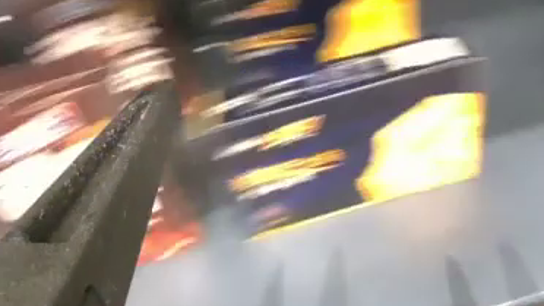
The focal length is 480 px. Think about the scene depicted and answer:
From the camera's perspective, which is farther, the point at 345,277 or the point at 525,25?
the point at 525,25

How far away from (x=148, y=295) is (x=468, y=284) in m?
0.203

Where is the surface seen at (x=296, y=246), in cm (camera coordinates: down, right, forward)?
(6.2, 1.7, 32.5)

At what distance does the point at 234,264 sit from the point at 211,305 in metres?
0.030

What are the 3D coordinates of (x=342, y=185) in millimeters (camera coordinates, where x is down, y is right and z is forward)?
(21, 48, 317)

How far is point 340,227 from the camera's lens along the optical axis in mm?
327

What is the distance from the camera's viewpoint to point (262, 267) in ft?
1.050

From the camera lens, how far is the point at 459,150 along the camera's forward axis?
0.308m

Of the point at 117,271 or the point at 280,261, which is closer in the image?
the point at 117,271

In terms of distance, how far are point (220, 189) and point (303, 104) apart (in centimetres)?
13.6

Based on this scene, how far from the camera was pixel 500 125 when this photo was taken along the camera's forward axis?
354 millimetres

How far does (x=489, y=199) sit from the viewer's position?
312mm

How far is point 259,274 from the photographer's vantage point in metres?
0.317

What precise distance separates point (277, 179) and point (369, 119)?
0.070 metres

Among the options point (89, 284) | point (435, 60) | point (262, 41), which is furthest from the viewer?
point (262, 41)

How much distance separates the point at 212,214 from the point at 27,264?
0.289 m

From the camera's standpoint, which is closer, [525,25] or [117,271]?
[117,271]

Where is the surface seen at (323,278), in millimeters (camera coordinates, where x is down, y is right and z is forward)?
(78, 33, 302)

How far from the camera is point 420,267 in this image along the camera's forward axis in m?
0.291

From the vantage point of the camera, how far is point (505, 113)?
36.0 cm

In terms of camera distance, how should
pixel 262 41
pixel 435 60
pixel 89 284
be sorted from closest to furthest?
pixel 89 284
pixel 435 60
pixel 262 41

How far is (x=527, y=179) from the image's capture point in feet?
1.035

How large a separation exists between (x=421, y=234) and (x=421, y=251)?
0.013 metres
